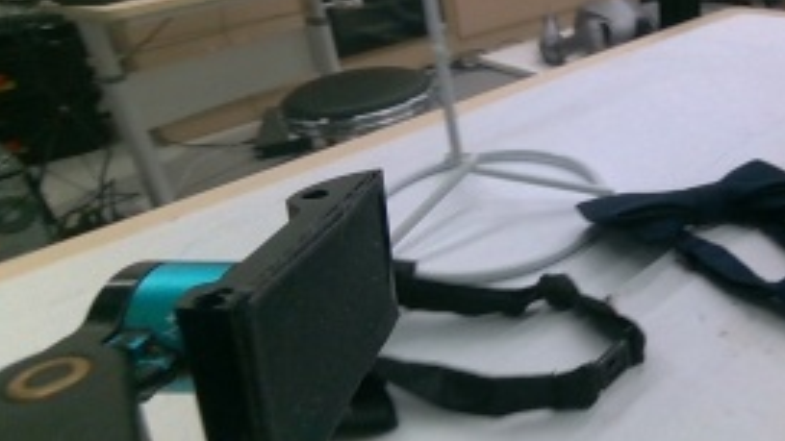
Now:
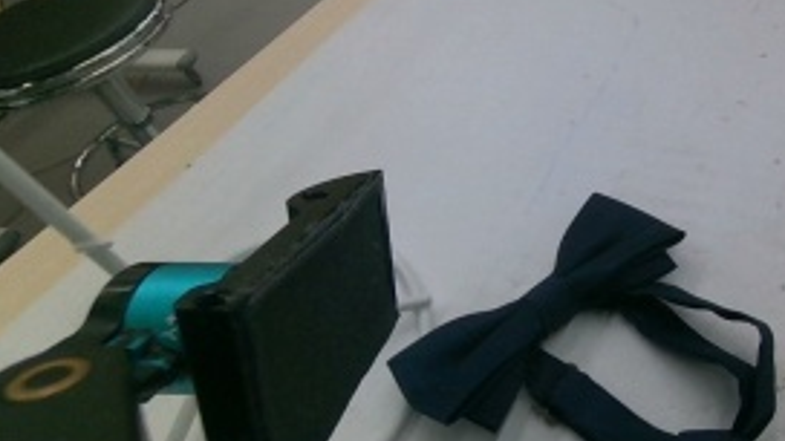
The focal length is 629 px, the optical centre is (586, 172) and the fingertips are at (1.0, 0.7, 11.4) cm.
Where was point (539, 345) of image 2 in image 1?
[690, 230]
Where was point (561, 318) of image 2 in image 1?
[713, 215]
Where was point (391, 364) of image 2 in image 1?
[580, 204]
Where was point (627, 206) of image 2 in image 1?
[780, 168]
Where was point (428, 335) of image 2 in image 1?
[608, 197]
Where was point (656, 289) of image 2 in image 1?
out of view
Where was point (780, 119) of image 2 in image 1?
out of view
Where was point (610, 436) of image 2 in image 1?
[732, 272]
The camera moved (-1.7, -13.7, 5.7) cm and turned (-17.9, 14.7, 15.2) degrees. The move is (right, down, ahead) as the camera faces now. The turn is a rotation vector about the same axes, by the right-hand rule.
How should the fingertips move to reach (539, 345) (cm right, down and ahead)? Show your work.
Match in image 1: (690, 230)
Lens distortion: small
With the camera's turn undone = (690, 230) rotated by (17.9, -14.7, -15.2) degrees = (514, 24)
Parallax in y = 24 - 345 = -321 px
Pixels from centre = 24 - 172 = -148 px
Depth = (focal length × move down - pixels from centre × move ahead) / parallax = (629 × (-13.7) - (-148) × 5.7) / (-321) = (-8617.3 - (-843.6)) / (-321) = -7773.7 / (-321) = 24.2 cm
Right of the camera = (x - centre x) × depth / focal length = (539 - 586) × 24.2 / 629 = -1.8 cm
Down from the camera = (y - centre y) × depth / focal length = (345 - 172) × 24.2 / 629 = 6.7 cm
From the fingertips = (right, down, depth) - fingertips = (-1.8, 6.7, 24.2) - (1.0, 0.7, 11.4) = (-2.8, 6.0, 12.8) cm
Between the fingers? no
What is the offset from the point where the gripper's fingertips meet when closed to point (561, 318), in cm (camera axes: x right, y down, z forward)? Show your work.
Match in image 1: (713, 215)
Lens distortion: small
With the camera's turn undone = (713, 215) rotated by (17.9, -14.7, -15.2) degrees = (532, 3)
Parallax in y = 3 - 318 = -315 px
Pixels from centre = 3 - 172 = -169 px
Depth = (focal length × move down - pixels from centre × move ahead) / parallax = (629 × (-13.7) - (-169) × 5.7) / (-315) = (-8617.3 - (-963.3)) / (-315) = -7654 / (-315) = 24.3 cm
Right of the camera = (x - centre x) × depth / focal length = (561 - 586) × 24.3 / 629 = -1.0 cm
Down from the camera = (y - centre y) × depth / focal length = (318 - 172) × 24.3 / 629 = 5.6 cm
From the fingertips = (right, down, depth) - fingertips = (-1.0, 5.6, 24.3) - (1.0, 0.7, 11.4) = (-2.0, 4.9, 12.9) cm
Between the fingers? no
